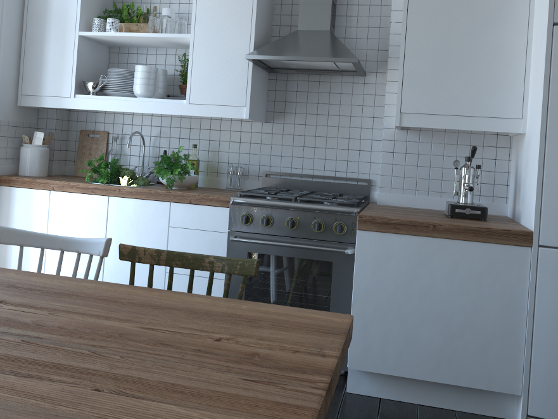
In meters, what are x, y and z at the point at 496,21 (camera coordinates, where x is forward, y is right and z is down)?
(2.75, 1.11, -0.96)

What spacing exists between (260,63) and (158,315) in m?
2.17

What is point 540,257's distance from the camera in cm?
251

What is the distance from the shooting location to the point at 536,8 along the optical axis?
2.67 meters

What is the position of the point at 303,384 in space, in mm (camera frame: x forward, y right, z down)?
(1117, 48, 334)

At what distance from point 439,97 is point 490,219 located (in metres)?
0.69

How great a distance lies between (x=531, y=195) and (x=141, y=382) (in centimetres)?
212

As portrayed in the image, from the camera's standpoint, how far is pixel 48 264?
3488mm

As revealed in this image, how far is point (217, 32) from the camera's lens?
3245mm

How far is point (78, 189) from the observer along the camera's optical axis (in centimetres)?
339

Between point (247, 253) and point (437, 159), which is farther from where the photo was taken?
point (437, 159)

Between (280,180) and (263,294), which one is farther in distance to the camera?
(280,180)

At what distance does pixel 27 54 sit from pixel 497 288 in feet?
10.2

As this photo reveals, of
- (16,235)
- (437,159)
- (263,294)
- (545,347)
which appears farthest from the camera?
(437,159)

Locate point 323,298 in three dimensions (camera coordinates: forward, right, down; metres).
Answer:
(2.95, 0.23, 0.45)

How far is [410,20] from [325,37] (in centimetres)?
55

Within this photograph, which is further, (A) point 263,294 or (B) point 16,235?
(A) point 263,294

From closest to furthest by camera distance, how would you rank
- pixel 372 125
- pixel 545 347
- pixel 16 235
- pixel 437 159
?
pixel 16 235 < pixel 545 347 < pixel 437 159 < pixel 372 125

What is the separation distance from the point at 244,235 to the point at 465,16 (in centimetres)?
163

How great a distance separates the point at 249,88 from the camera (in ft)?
10.6

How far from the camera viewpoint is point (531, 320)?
254 centimetres

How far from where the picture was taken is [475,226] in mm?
2564

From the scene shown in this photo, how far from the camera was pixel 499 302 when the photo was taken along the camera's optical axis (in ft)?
8.44
